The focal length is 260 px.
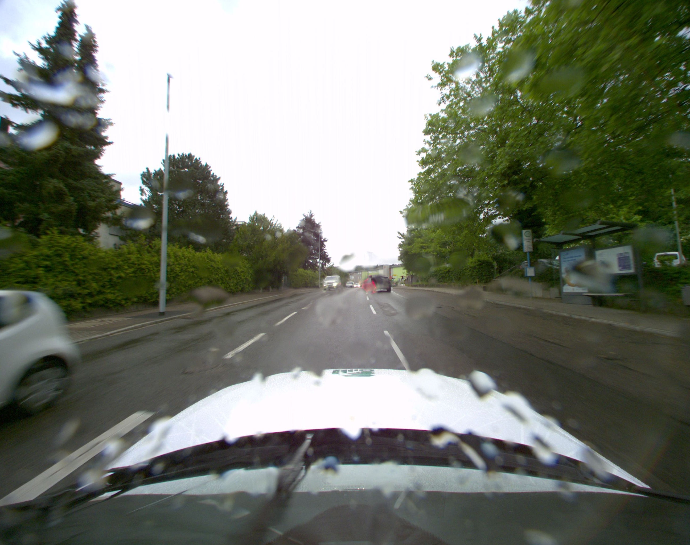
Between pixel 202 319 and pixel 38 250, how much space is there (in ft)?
17.6

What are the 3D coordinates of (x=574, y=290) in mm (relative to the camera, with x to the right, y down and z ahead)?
(9220, 786, 10620)

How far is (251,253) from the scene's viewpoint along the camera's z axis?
26084 millimetres

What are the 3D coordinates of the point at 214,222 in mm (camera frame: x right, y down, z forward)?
(-12196, -4321, 23322)

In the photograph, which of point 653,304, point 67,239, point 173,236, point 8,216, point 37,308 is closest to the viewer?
point 37,308

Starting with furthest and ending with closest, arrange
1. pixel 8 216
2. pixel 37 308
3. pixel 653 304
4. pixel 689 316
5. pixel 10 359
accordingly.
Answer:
pixel 8 216, pixel 653 304, pixel 689 316, pixel 37 308, pixel 10 359

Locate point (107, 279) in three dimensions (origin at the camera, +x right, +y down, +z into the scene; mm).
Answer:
(-9518, 308, 10148)

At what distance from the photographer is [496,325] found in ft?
24.7

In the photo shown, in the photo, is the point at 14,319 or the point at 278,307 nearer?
the point at 14,319

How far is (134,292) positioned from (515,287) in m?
19.7

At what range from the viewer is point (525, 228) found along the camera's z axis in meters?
13.4

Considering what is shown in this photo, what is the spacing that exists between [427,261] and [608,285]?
28.8 meters

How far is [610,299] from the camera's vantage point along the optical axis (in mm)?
9535

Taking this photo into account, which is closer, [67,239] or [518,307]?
[67,239]

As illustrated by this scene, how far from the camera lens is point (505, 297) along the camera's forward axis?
13.9m

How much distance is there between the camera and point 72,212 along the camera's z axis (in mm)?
9275

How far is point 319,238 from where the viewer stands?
52.2 metres

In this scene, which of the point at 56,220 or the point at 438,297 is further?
the point at 438,297

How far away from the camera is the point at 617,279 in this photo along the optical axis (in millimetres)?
9881

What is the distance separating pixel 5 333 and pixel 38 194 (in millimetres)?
11994

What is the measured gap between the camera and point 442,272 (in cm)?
2761

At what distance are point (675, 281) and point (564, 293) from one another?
126 inches

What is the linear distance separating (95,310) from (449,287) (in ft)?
81.2
